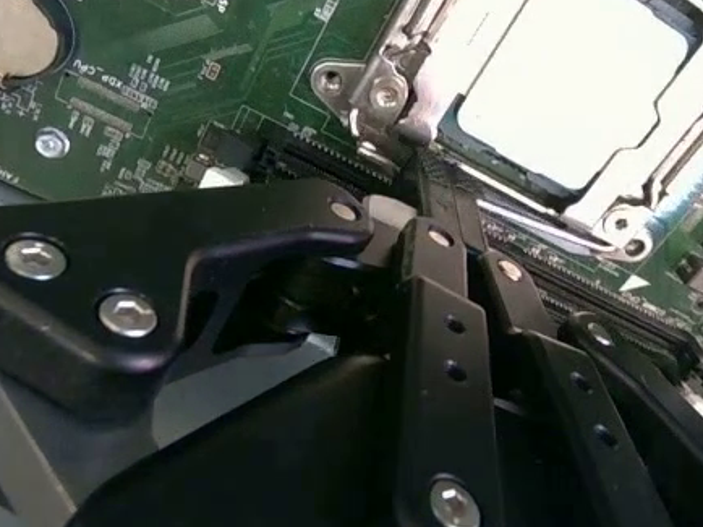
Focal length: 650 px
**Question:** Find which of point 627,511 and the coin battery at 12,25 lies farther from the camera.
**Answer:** That would be the coin battery at 12,25.

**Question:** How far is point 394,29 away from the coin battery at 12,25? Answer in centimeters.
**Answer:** approx 8.2 centimetres

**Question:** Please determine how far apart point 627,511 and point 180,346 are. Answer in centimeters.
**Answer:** Approximately 5.3 centimetres.

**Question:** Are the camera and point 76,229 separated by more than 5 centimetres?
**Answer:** Yes.

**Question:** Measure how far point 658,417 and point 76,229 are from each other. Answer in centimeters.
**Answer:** About 8.9 centimetres apart.

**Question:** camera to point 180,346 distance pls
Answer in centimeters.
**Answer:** I'd say 7.3 centimetres.

